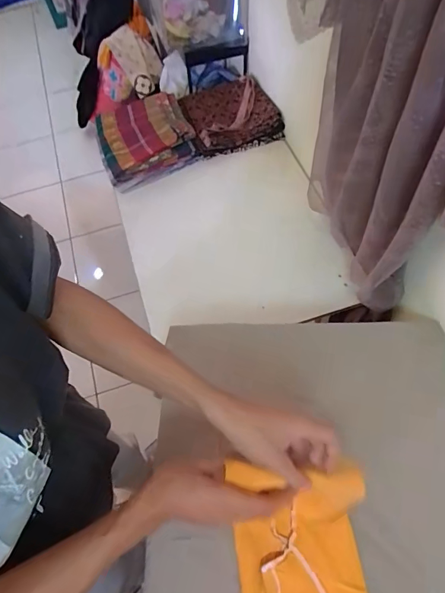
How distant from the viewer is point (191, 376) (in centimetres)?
44.3

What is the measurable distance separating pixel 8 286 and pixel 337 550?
518 millimetres

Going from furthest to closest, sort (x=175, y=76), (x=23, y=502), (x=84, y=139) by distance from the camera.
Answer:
(x=84, y=139)
(x=175, y=76)
(x=23, y=502)

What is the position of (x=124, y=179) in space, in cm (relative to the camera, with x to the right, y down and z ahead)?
(-25.8, -31.0, 103.8)

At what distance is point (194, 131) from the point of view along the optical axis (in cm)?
107.7

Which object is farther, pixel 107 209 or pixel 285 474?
pixel 107 209

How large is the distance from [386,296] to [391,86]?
384 mm

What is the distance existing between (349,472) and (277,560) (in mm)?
172

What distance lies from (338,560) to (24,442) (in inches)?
16.77

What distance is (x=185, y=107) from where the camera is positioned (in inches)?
44.84

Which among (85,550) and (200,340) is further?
(200,340)

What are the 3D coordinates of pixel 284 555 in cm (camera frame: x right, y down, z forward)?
(8.3, 34.5, 52.3)

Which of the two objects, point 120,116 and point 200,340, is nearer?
point 200,340

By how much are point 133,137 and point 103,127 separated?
0.281ft

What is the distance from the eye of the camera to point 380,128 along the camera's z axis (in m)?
0.60

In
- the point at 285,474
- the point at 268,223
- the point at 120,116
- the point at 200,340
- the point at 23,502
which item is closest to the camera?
the point at 23,502

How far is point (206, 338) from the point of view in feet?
2.33

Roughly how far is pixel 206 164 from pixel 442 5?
28.81 inches

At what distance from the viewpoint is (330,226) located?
918mm

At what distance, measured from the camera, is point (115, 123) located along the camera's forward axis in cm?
112.2

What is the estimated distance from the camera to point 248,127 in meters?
1.12

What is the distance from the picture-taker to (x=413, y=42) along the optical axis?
0.48 meters

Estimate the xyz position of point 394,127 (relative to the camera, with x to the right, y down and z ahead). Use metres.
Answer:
(0.250, -0.246, 0.572)
